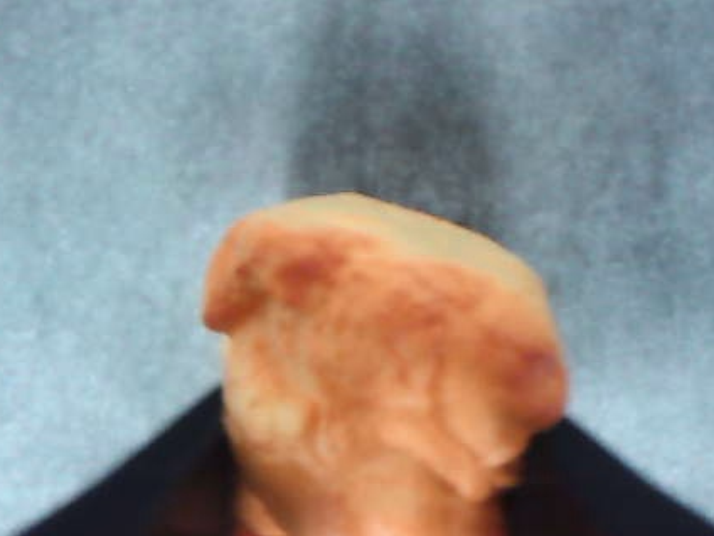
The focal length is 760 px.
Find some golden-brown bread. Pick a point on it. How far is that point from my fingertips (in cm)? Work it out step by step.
Where the fingertips would meet: pixel (373, 394), depth: about 12.3 cm
Golden-brown bread: pixel (396, 373), depth: about 8.4 cm
Ahead = object depth - fingertip depth = 8.4 - 12.3 = -3.9 cm
Right of the fingertips: about 0.2 cm
Down from the fingertips: about -1.2 cm
Straight-line distance = sqrt(ahead^2 + right^2 + down^2) = sqrt((-3.9)^2 + 0.2^2 + (-1.2)^2) = 4.1 cm
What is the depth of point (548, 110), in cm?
12.5
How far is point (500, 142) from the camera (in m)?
0.127
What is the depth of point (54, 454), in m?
0.159
